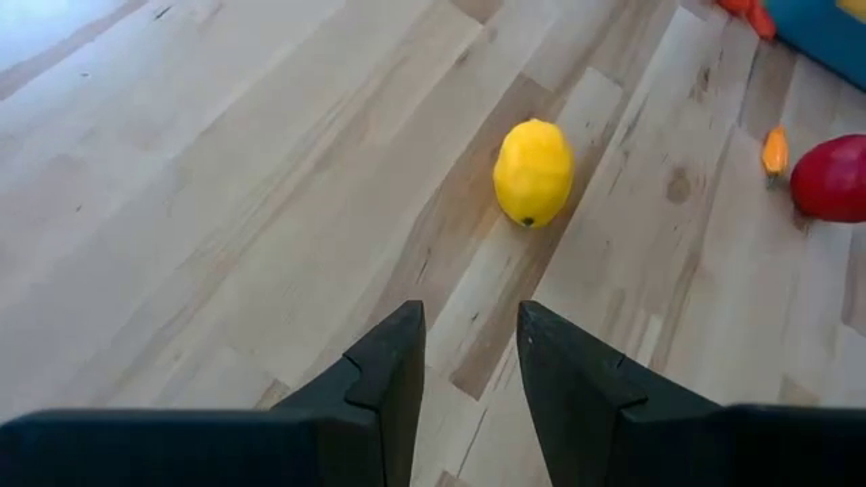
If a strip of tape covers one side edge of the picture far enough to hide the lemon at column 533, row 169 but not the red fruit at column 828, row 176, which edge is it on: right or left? left
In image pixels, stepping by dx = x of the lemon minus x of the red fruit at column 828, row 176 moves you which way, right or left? left
